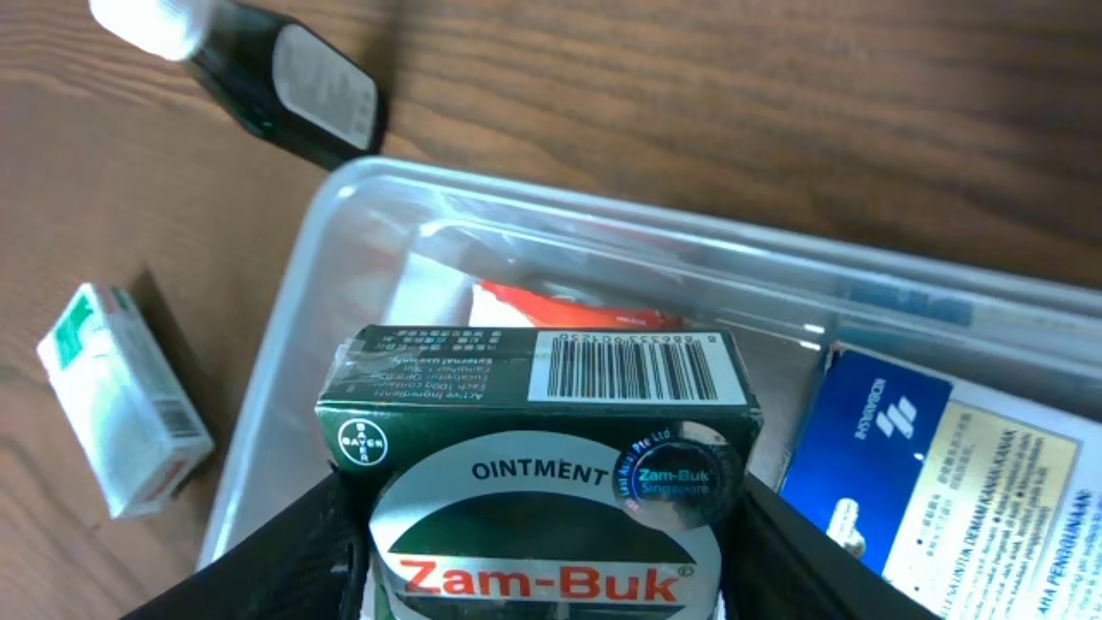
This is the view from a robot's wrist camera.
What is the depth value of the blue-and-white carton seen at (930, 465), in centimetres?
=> About 14.2 cm from the camera.
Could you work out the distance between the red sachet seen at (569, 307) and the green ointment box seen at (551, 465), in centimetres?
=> approx 11.4 cm
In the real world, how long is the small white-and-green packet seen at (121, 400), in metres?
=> Maybe 0.125 m.
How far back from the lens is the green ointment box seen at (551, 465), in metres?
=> 0.075 m from the camera.
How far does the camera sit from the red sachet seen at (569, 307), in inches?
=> Its depth is about 7.4 in.
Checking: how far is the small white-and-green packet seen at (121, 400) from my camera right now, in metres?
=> It's roughly 0.274 m from the lens.
